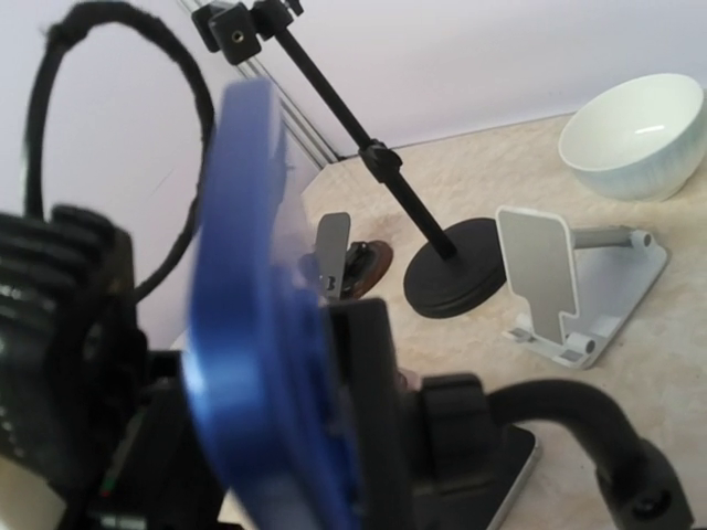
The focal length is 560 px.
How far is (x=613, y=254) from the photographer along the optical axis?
1.294ft

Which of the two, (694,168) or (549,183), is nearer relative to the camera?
(694,168)

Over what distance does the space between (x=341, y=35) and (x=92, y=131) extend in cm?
40.3

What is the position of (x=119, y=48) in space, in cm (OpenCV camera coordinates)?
(-36.1, -34.4, 82.2)

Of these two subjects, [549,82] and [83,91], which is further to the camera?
[83,91]

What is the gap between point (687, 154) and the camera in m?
0.350

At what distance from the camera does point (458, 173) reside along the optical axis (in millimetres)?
648

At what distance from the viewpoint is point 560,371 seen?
359mm

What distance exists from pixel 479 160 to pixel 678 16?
0.267 meters

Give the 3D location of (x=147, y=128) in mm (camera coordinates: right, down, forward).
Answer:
(-319, -218, 855)

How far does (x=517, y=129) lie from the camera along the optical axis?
0.635 meters

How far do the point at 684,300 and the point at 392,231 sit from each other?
368 mm

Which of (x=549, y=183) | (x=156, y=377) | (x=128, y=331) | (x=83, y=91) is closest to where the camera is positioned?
(x=128, y=331)

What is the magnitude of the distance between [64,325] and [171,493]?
0.208 ft

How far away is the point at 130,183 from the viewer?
84.2cm

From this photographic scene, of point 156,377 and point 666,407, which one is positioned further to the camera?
point 666,407

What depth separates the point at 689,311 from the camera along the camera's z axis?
0.321m

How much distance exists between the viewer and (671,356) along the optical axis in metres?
0.309

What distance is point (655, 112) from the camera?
1.356 feet

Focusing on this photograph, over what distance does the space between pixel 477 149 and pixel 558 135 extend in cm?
11.6

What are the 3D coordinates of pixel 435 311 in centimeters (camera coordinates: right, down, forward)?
(7.4, 3.9, 47.4)

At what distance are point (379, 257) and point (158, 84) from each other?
20.15 inches

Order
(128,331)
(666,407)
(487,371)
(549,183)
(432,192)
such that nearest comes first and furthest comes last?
(128,331), (666,407), (487,371), (549,183), (432,192)
